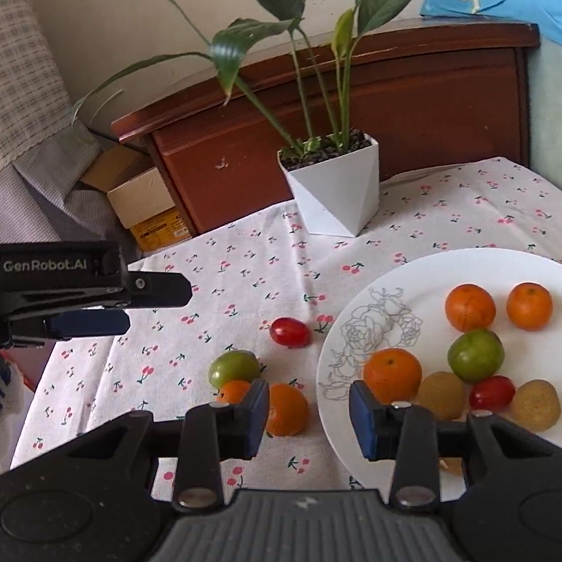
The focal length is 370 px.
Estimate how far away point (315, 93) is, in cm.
33.9
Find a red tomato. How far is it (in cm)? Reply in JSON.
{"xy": [491, 393], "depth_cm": 17.2}
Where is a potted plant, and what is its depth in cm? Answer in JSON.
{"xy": [336, 186], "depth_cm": 31.8}
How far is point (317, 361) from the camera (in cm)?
25.0
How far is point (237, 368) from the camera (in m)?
0.236
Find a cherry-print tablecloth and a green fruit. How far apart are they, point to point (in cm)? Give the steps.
Cherry-print tablecloth: at (460, 206), depth: about 34.3 cm
Green fruit: at (235, 369), depth: about 23.6 cm
Offset in the image plane: about 24.6 cm
Depth offset = 34.3 - 23.6 = 10.7 cm
Straight-line distance = sqrt(offset in the image plane^2 + depth offset^2) = sqrt(24.6^2 + 10.7^2) = 26.8 cm
